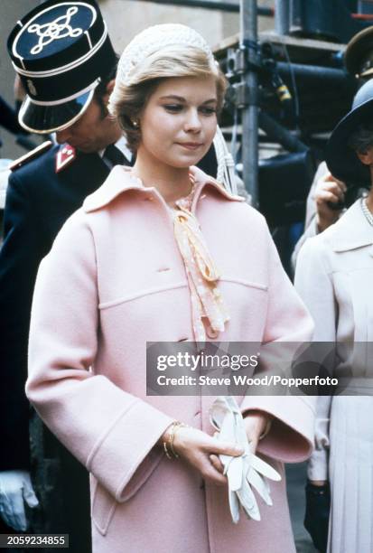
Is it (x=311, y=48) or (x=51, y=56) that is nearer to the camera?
(x=51, y=56)

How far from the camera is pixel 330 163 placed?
7.98 ft

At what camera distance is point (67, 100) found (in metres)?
2.37

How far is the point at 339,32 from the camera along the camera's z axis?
531cm

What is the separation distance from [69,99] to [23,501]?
1200 mm

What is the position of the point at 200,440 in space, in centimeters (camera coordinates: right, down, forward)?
(3, 32, 154)

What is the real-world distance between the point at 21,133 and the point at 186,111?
196 cm

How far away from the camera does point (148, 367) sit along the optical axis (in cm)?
167

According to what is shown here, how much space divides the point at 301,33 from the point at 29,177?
124 inches

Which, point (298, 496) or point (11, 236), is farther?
point (298, 496)

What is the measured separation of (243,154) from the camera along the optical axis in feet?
14.9

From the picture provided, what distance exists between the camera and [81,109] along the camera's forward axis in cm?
233

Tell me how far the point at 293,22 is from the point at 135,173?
354 centimetres

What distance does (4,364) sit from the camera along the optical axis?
2.38 metres

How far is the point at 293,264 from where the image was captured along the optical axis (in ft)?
10.9

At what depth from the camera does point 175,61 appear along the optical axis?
1.69m

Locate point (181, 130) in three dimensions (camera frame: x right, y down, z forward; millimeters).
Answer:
(-12, -315, 1708)

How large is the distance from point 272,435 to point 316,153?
4335 mm

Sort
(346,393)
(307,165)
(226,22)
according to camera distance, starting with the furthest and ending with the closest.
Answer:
1. (226,22)
2. (307,165)
3. (346,393)

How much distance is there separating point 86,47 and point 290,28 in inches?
114

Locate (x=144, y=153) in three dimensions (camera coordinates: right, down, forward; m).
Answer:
(-0.10, -0.28, 1.83)

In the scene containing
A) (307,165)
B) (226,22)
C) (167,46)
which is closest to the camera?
(167,46)

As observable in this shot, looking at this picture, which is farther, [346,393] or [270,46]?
[270,46]
